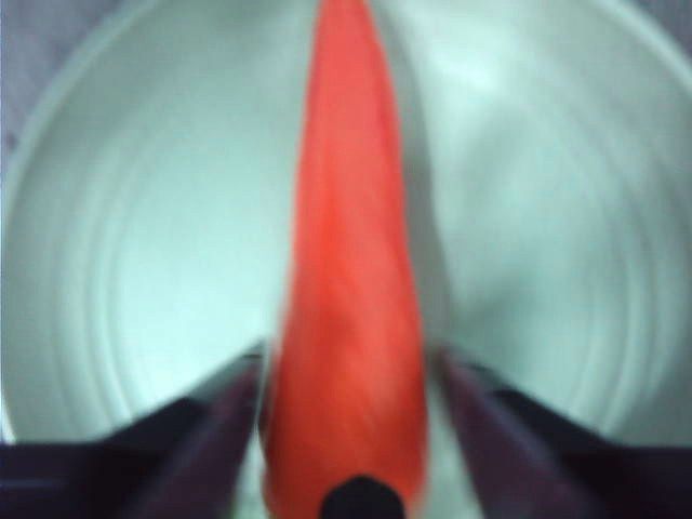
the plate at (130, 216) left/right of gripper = left
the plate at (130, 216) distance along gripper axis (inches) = 1.6
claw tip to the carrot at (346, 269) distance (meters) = 0.034
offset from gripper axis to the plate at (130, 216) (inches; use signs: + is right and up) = [-2.9, 1.0]
